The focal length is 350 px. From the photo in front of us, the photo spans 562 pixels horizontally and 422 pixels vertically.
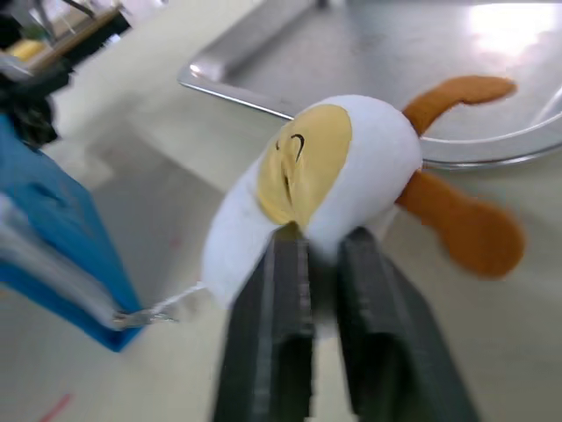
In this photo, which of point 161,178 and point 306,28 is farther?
point 306,28

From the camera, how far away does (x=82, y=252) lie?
14.5 cm

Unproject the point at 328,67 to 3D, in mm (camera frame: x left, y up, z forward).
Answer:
(-36, 100, 244)

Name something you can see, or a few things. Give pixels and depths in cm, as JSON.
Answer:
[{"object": "toy", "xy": [325, 167], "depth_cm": 8.7}]

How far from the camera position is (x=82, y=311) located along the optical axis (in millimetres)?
145

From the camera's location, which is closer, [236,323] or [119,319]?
[236,323]

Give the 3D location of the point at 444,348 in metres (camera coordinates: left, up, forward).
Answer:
(-0.030, -0.025, 0.060)

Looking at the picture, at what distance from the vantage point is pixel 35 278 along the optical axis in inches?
5.17

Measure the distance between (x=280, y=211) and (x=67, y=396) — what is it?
14.1 centimetres

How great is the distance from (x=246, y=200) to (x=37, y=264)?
85 millimetres

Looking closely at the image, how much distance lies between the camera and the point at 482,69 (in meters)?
0.172

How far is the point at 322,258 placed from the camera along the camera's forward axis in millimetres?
82

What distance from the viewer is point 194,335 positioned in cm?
14.6

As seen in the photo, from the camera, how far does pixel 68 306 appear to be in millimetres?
141

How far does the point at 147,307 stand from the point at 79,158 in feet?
0.814

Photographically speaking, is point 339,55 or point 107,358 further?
point 339,55

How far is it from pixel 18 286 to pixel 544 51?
251 mm

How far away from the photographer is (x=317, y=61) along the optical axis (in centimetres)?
25.7
